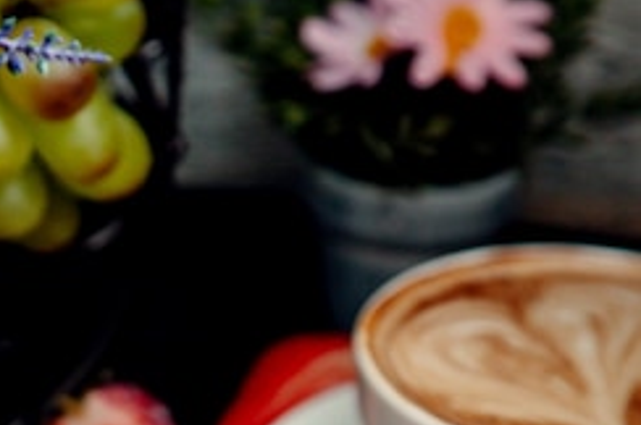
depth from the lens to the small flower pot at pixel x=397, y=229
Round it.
96 cm
